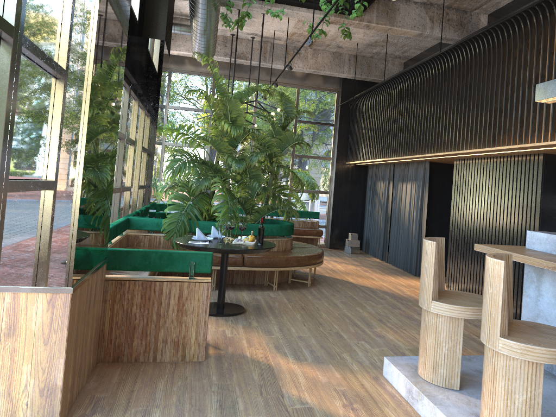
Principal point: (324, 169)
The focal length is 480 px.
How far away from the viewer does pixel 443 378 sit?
3.26 meters

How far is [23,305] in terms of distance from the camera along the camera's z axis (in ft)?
8.50

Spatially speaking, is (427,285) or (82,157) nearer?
(82,157)

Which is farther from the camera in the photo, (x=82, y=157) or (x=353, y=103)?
(x=353, y=103)

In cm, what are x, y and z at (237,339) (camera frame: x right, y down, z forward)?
(-78, 154, 436)

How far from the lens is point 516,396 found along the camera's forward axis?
2501 millimetres

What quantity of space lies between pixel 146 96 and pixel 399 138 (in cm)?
425

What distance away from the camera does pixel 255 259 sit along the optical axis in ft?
20.6

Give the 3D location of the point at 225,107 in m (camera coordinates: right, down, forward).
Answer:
(-1.49, -0.95, 7.27)

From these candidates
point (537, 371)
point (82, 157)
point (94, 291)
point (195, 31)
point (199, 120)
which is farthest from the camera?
point (199, 120)

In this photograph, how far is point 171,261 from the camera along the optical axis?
3767mm

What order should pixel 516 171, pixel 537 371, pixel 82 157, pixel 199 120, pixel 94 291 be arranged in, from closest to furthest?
1. pixel 537 371
2. pixel 82 157
3. pixel 94 291
4. pixel 516 171
5. pixel 199 120

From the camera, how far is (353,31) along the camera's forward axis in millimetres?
9245

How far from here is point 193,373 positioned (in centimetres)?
354

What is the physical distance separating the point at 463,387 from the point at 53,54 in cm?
330

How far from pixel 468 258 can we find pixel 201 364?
4456mm

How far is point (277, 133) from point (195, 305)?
417 centimetres

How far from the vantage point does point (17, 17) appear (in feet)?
8.43

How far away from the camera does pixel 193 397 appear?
10.4ft

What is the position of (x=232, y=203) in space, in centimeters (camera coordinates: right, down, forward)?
(-126, 47, 667)

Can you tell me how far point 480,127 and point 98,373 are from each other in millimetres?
4868

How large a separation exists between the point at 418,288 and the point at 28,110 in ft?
19.8
